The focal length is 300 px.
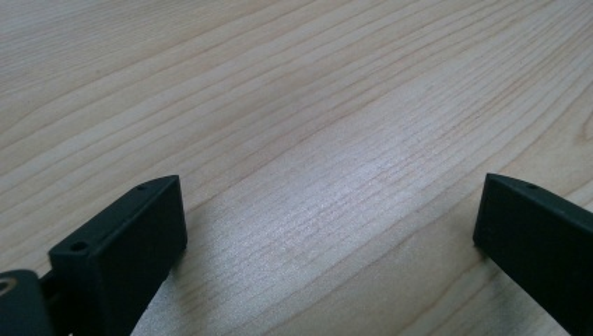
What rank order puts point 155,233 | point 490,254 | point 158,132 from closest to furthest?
point 155,233 → point 490,254 → point 158,132

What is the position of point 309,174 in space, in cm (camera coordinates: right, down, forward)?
(0.6, 0.3, 13.9)

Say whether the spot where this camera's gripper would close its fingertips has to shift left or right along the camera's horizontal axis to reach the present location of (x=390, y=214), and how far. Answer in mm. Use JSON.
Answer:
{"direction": "right", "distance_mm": 31}

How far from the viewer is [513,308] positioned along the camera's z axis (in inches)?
4.48

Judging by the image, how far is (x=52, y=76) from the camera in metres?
0.169

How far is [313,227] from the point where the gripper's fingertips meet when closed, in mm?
23

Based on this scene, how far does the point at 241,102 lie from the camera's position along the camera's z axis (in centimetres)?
15.8

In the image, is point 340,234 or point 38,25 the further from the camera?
point 38,25

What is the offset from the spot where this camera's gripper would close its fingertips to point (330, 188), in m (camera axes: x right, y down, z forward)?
(0.006, 0.001, 0.023)

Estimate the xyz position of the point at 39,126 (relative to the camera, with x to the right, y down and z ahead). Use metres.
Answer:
(-0.131, -0.021, 0.154)

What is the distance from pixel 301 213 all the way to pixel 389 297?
4.8 centimetres

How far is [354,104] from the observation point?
15.7 cm

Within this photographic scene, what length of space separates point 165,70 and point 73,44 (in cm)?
6.5

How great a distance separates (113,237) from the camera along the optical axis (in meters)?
0.063

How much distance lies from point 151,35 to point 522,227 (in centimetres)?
20.4

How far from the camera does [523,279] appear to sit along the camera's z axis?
3.24 inches

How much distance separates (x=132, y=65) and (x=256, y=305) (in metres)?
0.147

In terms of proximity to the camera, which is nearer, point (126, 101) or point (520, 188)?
point (520, 188)

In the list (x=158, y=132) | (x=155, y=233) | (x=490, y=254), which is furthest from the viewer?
(x=158, y=132)

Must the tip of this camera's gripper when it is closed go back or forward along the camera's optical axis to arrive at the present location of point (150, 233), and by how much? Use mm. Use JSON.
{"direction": "back", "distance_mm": 38}

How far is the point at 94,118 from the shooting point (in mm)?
155

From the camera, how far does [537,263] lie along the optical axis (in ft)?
0.253

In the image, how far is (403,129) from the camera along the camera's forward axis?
15.0 centimetres

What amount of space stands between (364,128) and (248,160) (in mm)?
59

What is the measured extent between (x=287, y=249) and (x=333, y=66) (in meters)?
0.103

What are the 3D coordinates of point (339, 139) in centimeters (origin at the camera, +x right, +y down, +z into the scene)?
(2.1, -1.4, 14.8)
